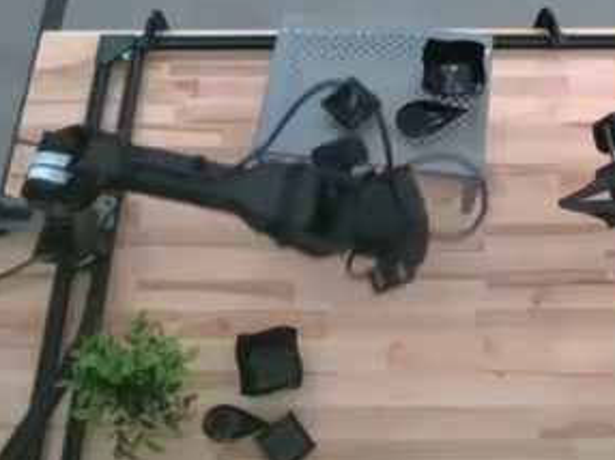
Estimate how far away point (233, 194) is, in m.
0.64
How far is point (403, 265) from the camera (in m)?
0.77
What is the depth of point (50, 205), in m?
0.67
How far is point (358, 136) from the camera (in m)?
0.80
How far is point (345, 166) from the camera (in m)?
0.79
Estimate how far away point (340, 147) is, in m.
0.80
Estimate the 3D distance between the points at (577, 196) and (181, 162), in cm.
44.6
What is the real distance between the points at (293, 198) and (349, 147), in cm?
16.9
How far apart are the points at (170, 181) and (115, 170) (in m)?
0.05
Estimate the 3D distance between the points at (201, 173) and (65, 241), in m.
0.36
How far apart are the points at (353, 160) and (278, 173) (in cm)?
16.1
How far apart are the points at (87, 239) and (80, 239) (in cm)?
0.8
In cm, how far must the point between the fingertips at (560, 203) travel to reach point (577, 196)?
2.1
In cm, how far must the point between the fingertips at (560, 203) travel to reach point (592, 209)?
3.7
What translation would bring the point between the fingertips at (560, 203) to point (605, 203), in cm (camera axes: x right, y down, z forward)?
5.0, -0.1, -0.9
